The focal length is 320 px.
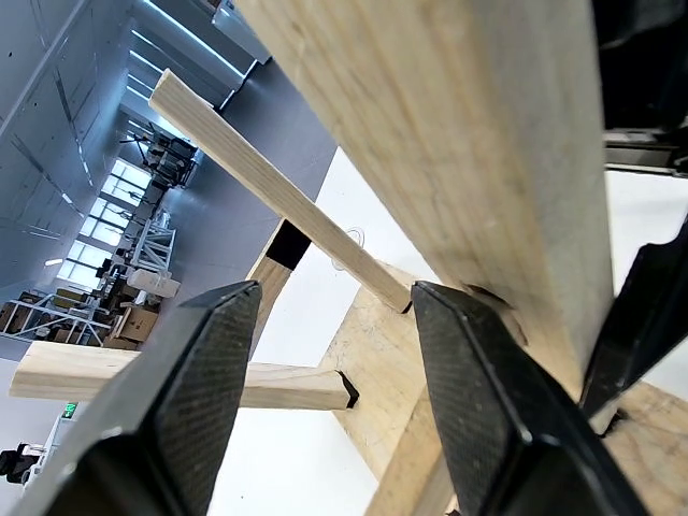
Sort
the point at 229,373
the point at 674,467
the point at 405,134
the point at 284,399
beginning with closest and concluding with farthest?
the point at 405,134 < the point at 229,373 < the point at 674,467 < the point at 284,399

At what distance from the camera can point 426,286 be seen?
91mm

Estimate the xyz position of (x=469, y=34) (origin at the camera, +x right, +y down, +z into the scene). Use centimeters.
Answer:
(1.3, -2.5, 3.4)

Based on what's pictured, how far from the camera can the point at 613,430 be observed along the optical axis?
151mm

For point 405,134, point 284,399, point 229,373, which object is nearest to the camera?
point 405,134

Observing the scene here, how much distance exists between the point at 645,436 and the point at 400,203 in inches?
6.49

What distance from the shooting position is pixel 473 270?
7.7 centimetres

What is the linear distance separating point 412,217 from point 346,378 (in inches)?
8.28

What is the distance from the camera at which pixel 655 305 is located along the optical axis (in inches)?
3.18

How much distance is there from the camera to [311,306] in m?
0.370

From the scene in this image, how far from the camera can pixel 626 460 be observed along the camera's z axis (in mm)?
144

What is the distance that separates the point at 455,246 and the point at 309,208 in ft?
0.364

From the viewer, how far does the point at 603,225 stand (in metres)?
0.063

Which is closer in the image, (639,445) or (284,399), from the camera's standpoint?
(639,445)

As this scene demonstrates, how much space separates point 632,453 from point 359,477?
17.2 centimetres

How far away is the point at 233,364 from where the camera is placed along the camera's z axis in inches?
3.18

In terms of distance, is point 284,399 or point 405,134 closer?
point 405,134

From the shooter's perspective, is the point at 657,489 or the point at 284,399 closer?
the point at 657,489

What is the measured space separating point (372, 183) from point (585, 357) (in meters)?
0.075

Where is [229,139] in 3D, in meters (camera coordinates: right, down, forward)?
(-0.052, -0.062, 0.148)

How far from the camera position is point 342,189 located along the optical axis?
0.414 m

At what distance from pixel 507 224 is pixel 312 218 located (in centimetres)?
12.8

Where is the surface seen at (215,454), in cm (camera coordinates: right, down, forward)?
(-2.8, 3.9, 7.0)
